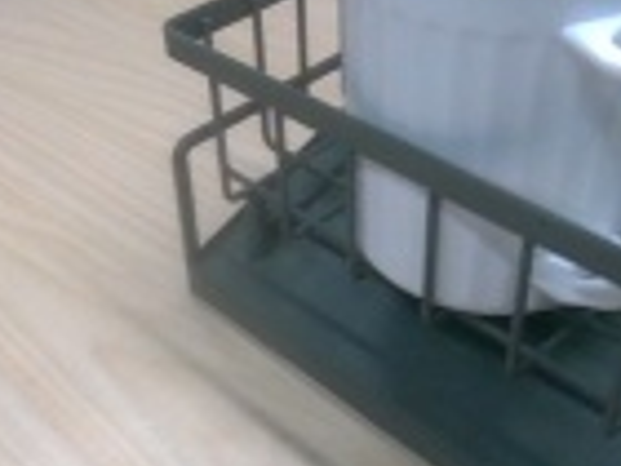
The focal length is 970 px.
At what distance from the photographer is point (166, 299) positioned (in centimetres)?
34.2

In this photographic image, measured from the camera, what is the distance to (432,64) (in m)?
0.21

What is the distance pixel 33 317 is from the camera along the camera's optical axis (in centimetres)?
33.6

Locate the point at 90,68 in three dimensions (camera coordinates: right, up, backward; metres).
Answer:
(-0.110, 0.082, -0.475)

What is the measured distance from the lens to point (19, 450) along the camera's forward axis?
11.38 inches

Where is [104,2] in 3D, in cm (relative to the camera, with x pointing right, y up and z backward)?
(-11.7, 13.0, -53.5)

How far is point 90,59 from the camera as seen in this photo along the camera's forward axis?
0.48 m

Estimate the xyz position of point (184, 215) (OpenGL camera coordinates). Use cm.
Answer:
(-4.3, 0.6, -32.4)

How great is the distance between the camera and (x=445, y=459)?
10.88 inches

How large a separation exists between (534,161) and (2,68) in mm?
337

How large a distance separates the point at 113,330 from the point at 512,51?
181mm

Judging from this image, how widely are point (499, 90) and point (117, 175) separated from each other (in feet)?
0.74

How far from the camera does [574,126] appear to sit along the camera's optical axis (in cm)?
21.8

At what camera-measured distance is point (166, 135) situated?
1.400ft

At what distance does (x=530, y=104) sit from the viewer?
214 millimetres
